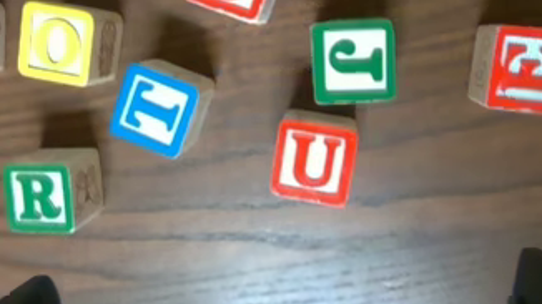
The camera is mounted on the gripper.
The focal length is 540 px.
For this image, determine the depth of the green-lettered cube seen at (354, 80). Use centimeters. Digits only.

20.1

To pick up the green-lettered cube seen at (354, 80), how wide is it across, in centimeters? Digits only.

3.0

